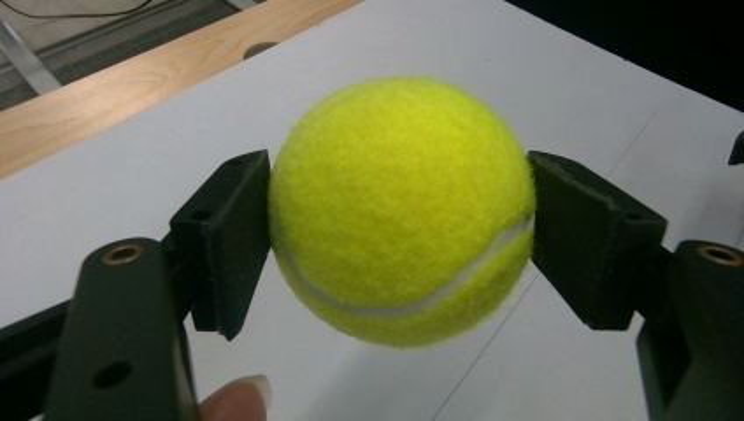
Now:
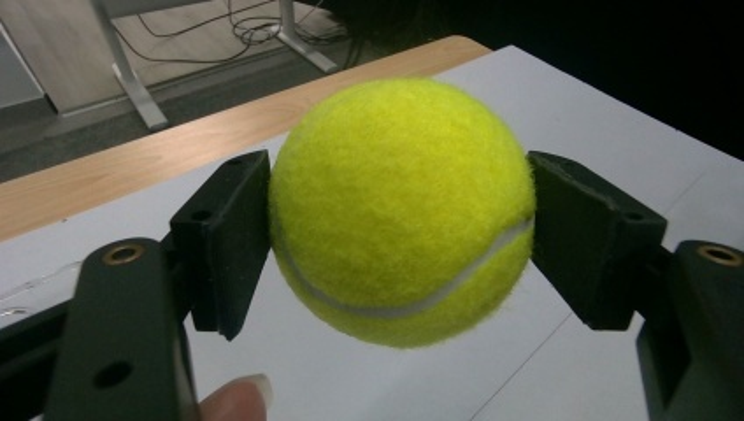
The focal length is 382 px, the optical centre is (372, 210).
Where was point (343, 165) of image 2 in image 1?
moved
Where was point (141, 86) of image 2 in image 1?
[28, 52]
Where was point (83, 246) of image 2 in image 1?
out of view
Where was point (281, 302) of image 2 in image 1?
hidden
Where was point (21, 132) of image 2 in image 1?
out of view
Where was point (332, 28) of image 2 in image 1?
out of view
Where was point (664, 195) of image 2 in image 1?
[611, 148]
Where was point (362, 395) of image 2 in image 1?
out of view
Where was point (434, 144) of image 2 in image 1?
moved
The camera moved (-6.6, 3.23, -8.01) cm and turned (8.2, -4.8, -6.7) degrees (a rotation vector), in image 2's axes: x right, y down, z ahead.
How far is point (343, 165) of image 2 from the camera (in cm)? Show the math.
Same point in image 1: it moved, so can't triangulate
Depth: about 6.8 cm
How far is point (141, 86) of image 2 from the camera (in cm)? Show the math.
Same point in image 1: (28, 52)
Lens distortion: small
Corrected for the turn = (28, 52) rotated by (-8.2, 4.8, 6.7) degrees = (112, 88)
Disparity in x = 112 - 141 = -29 px
Pixels from centre = 112 - 372 = -260 px
Depth = (focal length * move right - pixels from centre * move ahead) / disparity = (382 * (-6.6) - (-260) * (-8.01)) / (-29) = (-2521.2 - 2082.6) / (-29) = -4603.8 / (-29) = 158.8 cm
